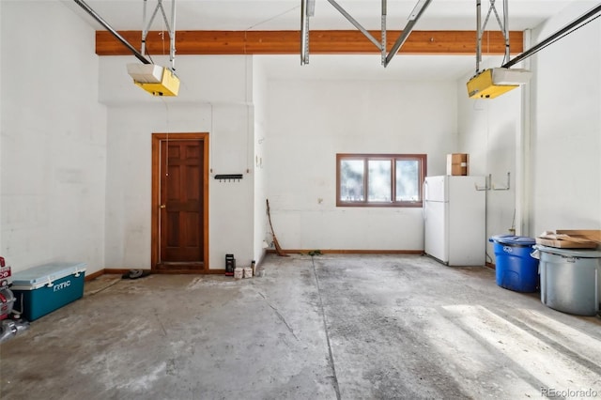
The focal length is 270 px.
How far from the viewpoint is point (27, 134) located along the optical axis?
9.96 feet

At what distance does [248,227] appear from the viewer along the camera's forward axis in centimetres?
432

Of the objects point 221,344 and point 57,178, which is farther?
point 57,178

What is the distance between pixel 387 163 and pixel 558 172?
2.82 meters

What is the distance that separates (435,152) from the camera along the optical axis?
5.79 metres

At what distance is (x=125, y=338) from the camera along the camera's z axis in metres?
2.41

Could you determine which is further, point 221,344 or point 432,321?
point 432,321

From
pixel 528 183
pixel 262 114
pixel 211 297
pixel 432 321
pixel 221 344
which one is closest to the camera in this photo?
pixel 221 344

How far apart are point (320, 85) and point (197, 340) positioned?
5196 millimetres

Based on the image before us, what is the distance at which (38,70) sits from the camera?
3.18 m

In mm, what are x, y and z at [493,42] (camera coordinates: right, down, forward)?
(2995, -2441, 4160)

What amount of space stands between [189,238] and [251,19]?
3.51 m

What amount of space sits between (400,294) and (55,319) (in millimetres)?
3871

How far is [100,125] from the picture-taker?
167 inches

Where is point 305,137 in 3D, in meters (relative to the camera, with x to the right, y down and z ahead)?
(0.11, -1.35, 5.78)

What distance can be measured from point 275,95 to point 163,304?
4.45 m

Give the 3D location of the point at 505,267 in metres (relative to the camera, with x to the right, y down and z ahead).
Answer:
(2.79, 0.91, 3.65)

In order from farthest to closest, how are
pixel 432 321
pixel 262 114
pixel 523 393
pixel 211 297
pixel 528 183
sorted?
pixel 262 114
pixel 528 183
pixel 211 297
pixel 432 321
pixel 523 393

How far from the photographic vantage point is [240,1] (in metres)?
3.46

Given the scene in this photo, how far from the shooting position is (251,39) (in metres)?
4.09

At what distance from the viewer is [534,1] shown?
3.39 m

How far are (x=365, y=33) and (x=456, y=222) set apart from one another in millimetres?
3622

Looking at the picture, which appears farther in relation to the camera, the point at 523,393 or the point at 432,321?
the point at 432,321
